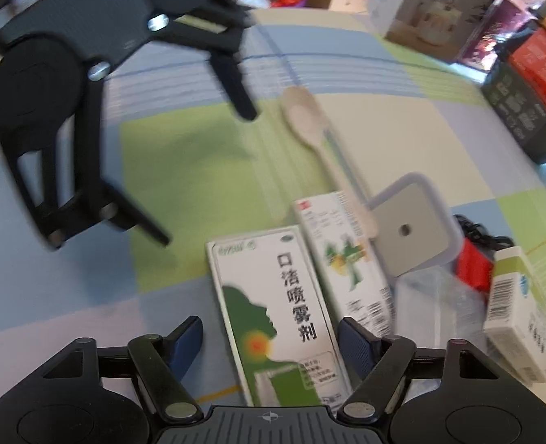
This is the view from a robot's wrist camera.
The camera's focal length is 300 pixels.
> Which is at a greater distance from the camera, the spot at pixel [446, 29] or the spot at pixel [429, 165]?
the spot at pixel [446, 29]
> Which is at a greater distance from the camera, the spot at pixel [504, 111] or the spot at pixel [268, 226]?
the spot at pixel [504, 111]
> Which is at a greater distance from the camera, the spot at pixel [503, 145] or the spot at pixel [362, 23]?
the spot at pixel [362, 23]
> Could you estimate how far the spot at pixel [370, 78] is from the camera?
30.9 centimeters
